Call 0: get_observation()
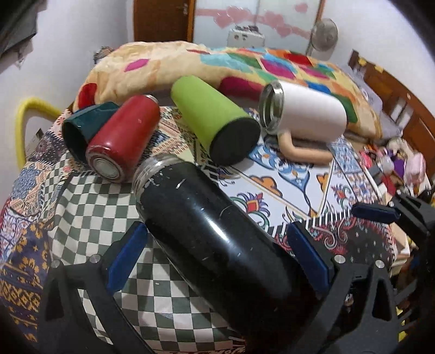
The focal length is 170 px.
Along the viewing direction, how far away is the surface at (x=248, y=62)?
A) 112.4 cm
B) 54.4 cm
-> B
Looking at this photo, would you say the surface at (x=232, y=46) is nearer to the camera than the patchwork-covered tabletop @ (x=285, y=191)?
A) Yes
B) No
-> B
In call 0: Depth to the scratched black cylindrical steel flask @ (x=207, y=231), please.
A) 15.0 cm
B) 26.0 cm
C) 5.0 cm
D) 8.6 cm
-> D
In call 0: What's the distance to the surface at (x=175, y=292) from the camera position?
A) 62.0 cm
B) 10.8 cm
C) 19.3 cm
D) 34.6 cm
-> B
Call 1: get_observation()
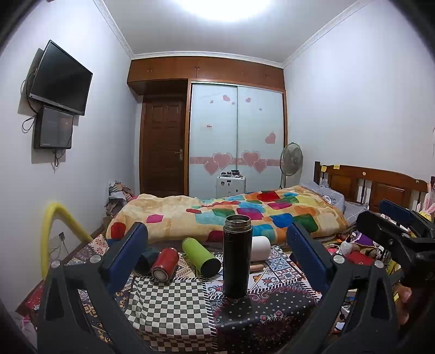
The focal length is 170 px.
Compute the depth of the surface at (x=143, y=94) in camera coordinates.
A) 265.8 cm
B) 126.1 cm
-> A
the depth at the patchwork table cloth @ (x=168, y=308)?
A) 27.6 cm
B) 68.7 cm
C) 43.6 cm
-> A
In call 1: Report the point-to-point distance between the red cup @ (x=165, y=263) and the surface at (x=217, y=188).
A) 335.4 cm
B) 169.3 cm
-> B
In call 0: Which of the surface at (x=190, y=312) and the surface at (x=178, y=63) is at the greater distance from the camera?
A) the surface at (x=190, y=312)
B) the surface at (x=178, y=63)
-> B
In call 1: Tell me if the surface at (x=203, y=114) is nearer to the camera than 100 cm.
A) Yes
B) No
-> B
